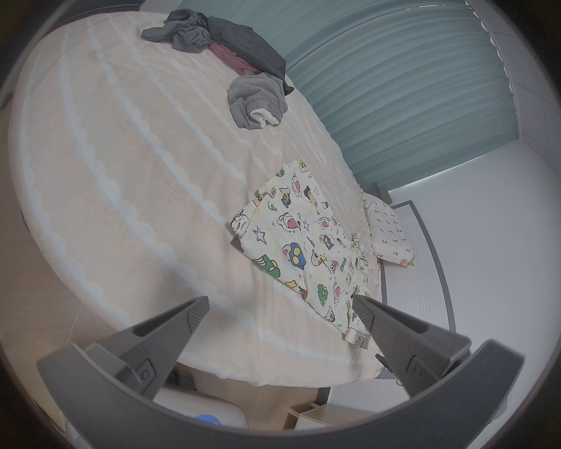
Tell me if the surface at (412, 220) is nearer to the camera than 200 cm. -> Yes.
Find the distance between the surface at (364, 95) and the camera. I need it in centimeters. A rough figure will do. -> In this image, the depth of the surface at (364, 95) is roughly 99 cm.
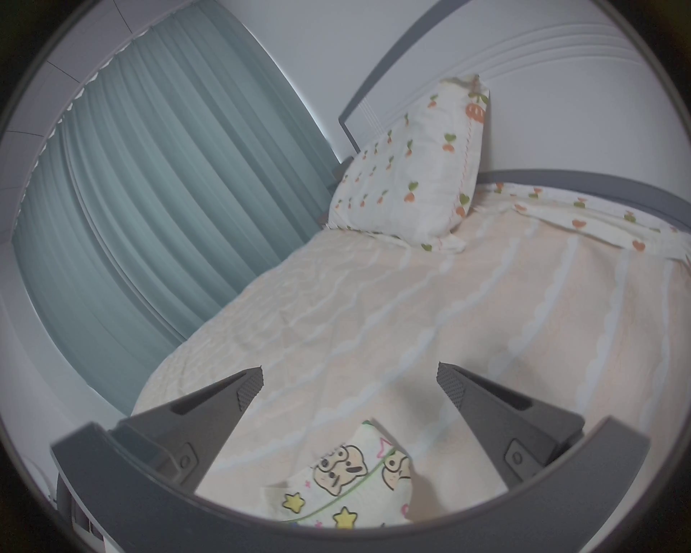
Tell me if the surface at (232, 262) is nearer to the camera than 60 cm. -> No.
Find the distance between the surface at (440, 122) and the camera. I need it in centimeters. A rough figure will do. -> In this image, the depth of the surface at (440, 122) is roughly 28 cm.
